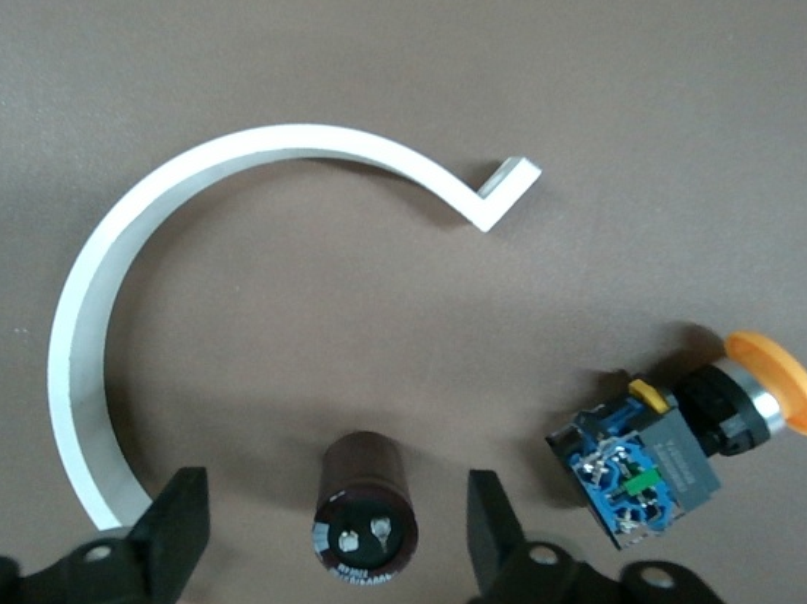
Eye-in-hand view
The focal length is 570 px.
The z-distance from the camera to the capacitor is 15.0 cm.
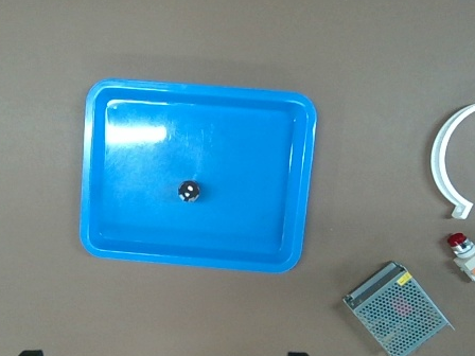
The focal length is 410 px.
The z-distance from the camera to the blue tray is 58.7 cm.
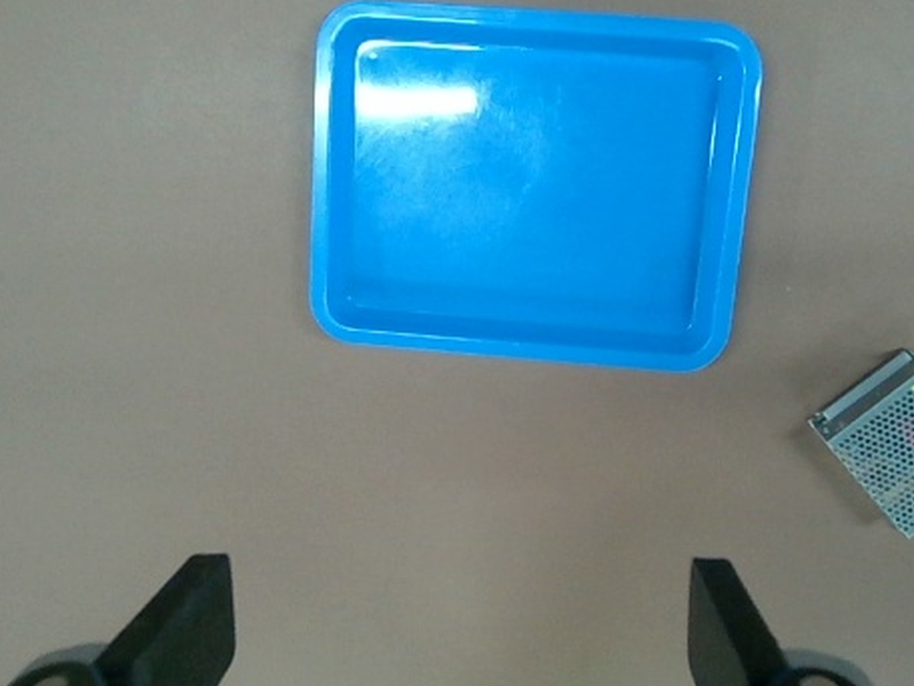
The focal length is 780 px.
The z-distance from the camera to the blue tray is 63.6 cm.
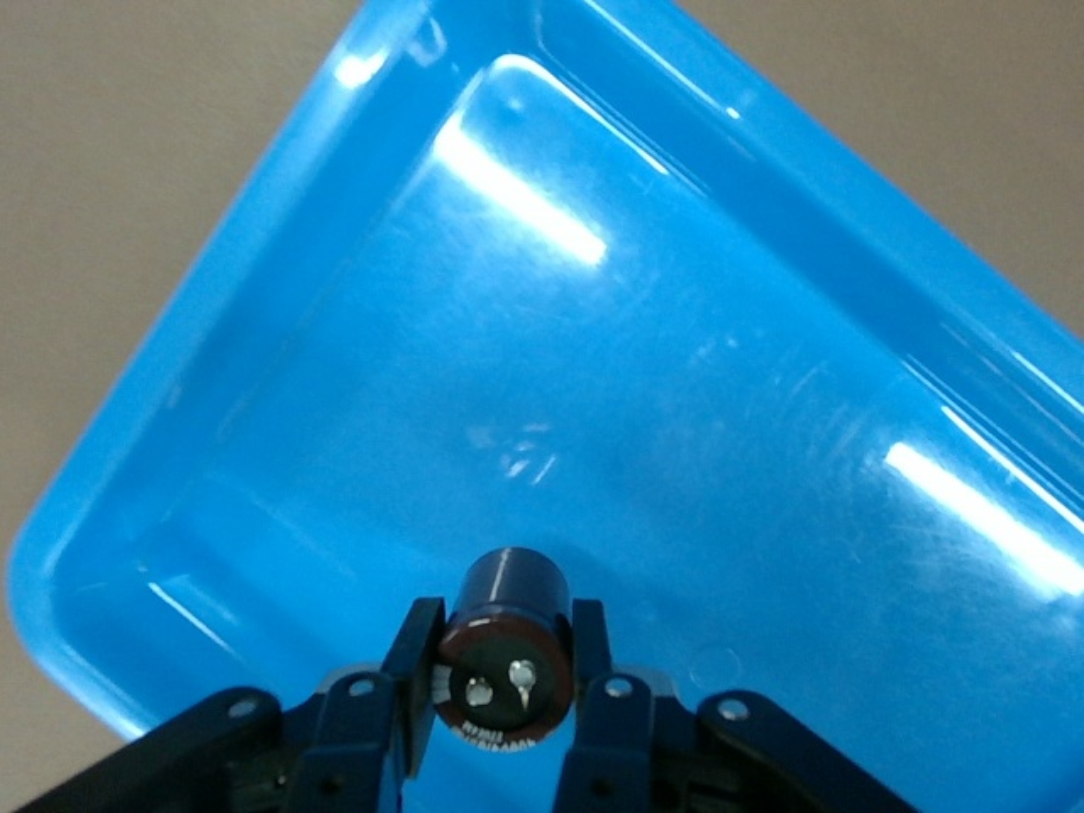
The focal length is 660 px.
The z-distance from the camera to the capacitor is 13.0 cm.
